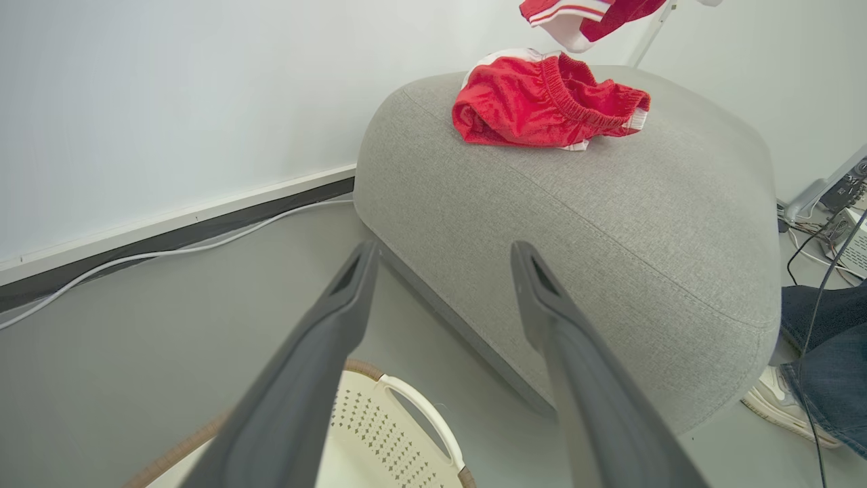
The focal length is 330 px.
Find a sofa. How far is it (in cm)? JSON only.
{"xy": [610, 224], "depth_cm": 31.0}
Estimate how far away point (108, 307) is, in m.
0.39
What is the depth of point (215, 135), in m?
0.44
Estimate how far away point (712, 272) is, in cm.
28.2
